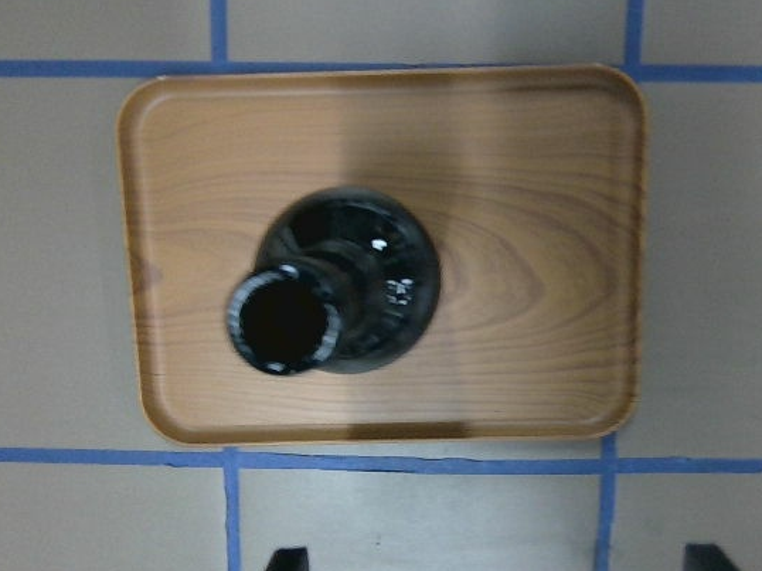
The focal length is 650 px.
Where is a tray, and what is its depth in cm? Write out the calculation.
Location: (517, 163)
Edges: (131, 262), (641, 250)
Apparent span = sqrt((641 - 131)^2 + (262 - 250)^2) = 510 px
Real span ≈ 31.2 cm
Distance from the camera = focal length * real span / apparent span = 650 * 31.2 / 510 = 39.8 cm
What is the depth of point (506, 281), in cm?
40.2
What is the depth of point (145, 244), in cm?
40.2
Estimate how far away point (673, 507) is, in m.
0.426
